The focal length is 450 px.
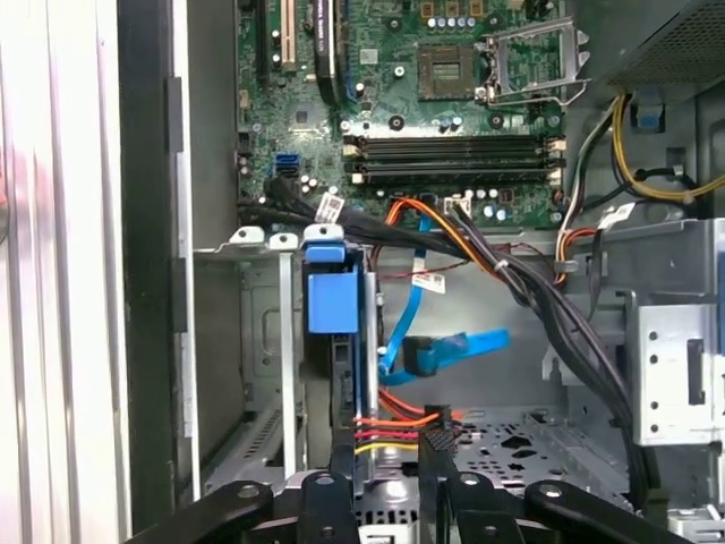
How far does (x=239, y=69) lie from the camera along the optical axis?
338 mm

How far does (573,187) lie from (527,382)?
15.4 cm

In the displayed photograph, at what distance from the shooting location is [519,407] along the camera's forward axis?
1.164 ft

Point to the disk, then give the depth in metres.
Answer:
(334, 300), 0.199 metres

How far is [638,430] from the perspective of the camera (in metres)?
0.195

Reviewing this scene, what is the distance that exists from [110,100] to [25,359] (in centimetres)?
22.2

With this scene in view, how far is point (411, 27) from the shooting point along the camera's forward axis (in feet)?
1.104

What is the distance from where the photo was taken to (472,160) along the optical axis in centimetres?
33.4

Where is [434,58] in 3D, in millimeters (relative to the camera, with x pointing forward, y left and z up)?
(336, -56, 164)

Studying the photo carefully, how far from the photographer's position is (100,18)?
36.0 cm

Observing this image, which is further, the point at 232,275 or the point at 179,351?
the point at 232,275

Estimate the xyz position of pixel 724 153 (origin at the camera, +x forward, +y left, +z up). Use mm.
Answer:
(321, -263, 89)

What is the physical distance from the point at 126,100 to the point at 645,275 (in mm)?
266

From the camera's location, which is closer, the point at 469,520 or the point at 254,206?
the point at 469,520

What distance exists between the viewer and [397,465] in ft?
0.787

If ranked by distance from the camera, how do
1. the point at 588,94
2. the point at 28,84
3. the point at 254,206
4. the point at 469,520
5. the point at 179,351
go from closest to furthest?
the point at 469,520, the point at 179,351, the point at 254,206, the point at 588,94, the point at 28,84

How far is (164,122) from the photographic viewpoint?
183mm

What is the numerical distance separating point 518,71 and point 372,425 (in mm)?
281
